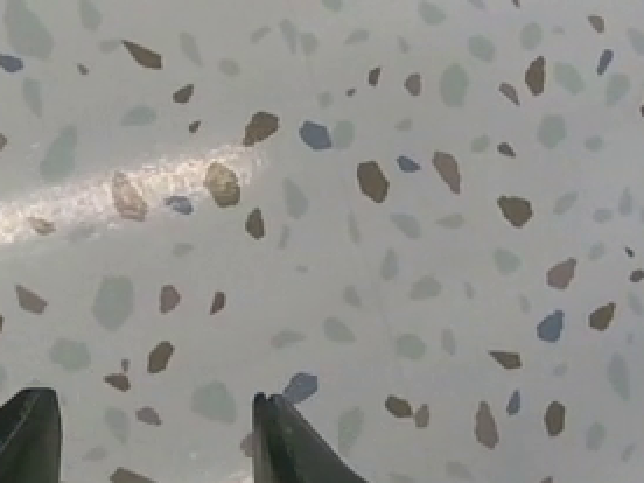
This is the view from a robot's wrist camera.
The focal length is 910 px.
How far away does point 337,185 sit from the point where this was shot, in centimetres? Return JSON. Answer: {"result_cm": 39.4}
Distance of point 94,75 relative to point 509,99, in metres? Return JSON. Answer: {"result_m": 0.202}
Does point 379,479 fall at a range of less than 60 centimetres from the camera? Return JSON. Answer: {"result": true}
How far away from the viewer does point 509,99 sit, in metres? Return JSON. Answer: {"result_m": 0.447}
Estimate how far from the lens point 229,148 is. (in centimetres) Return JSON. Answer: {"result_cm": 37.2}
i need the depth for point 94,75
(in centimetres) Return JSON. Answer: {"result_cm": 34.8}
